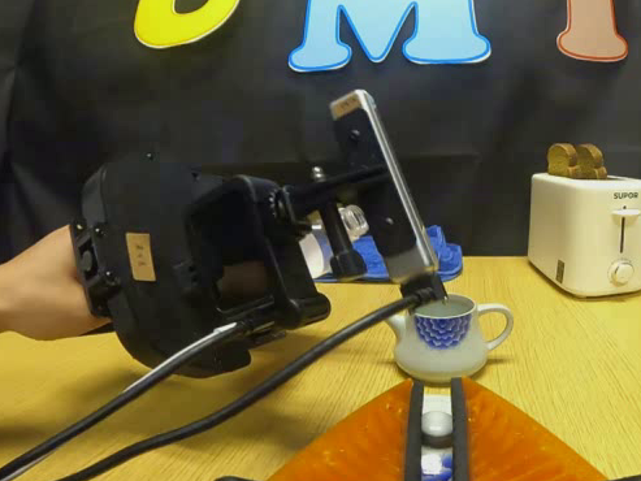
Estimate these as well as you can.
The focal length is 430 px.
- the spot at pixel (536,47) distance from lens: 22.3in
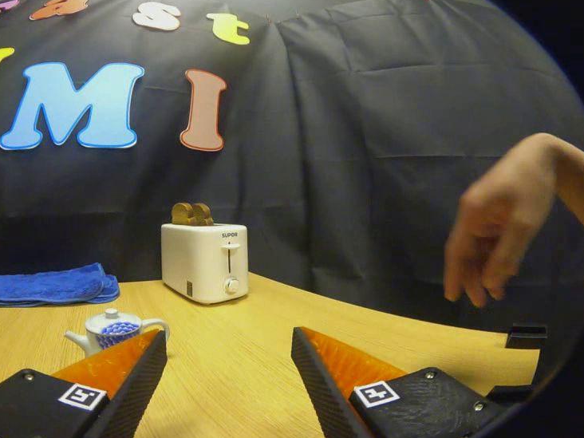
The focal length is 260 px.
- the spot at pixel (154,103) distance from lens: 21.4in
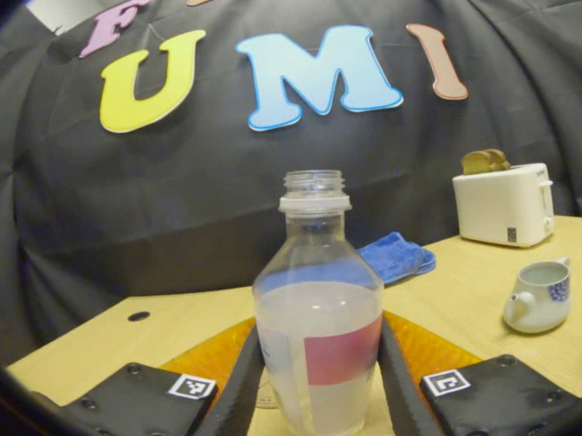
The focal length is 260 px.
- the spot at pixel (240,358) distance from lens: 3.8in
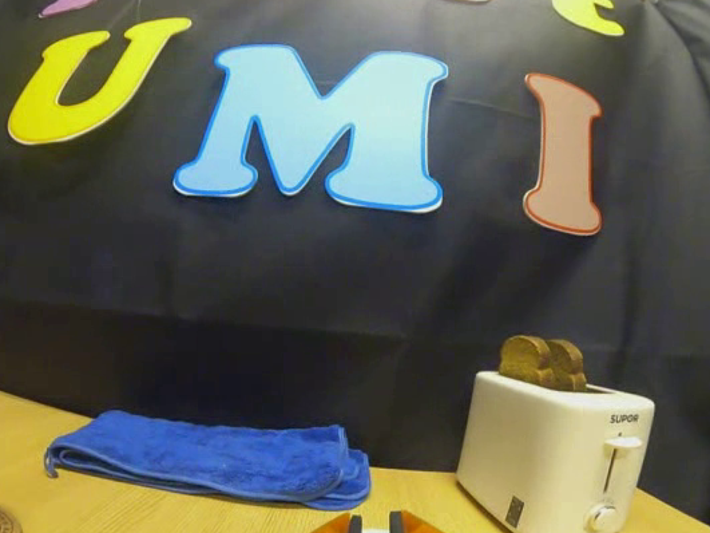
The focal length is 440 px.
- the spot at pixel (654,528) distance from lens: 11.5in
